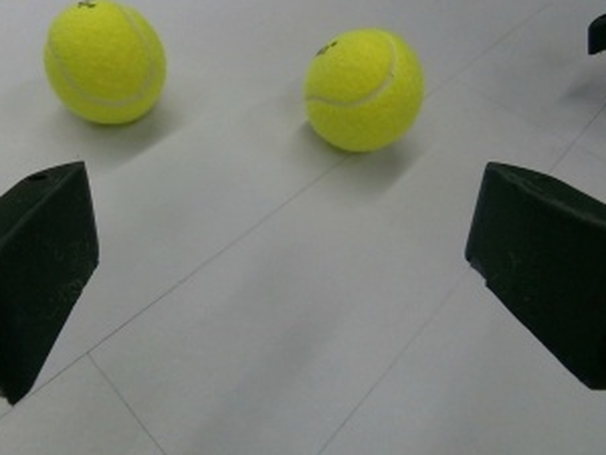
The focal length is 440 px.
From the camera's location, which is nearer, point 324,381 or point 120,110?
point 324,381

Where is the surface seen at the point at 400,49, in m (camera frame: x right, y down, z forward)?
(0.050, -0.092, 0.231)

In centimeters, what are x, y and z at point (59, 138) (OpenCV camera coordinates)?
(-14.4, -5.3, 24.4)

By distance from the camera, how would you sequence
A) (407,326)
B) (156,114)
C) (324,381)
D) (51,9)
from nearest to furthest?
(324,381)
(407,326)
(156,114)
(51,9)

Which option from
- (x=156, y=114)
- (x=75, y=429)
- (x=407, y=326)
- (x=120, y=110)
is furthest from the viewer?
(x=156, y=114)

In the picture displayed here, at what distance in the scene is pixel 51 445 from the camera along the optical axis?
0.499 feet

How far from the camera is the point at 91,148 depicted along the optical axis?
243 millimetres

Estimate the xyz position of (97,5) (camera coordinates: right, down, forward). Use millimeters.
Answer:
(-106, -115, 213)

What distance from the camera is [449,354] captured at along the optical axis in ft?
0.67

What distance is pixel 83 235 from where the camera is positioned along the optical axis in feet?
0.28

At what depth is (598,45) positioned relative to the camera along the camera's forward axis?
327mm

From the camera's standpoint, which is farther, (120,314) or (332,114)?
(332,114)

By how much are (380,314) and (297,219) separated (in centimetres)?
6.4

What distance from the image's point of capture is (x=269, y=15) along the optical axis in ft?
1.17

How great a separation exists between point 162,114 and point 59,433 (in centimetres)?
18.7

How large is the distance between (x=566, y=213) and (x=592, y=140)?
0.29 m

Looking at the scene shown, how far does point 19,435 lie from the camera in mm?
152

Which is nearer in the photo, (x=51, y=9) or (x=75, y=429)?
(x=75, y=429)

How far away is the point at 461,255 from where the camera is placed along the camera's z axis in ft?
0.78

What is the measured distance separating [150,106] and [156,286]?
0.11 metres

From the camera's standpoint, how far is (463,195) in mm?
266

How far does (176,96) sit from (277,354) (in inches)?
7.23
